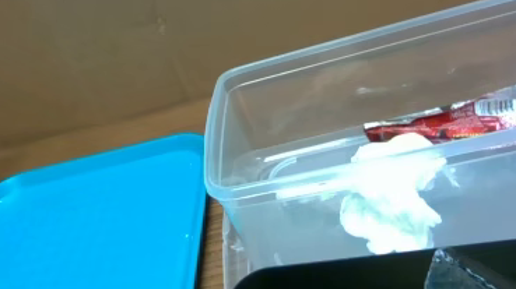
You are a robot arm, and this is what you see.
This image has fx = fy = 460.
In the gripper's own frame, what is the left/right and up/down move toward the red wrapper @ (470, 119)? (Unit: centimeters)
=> Right: 20.8 cm / down: 8.8 cm
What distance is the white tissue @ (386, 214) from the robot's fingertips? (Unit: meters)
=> About 0.207 m
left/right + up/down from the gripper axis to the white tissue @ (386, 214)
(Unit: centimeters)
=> Right: 10.6 cm / down: 10.0 cm
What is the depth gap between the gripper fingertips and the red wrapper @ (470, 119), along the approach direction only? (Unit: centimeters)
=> About 25.2 cm
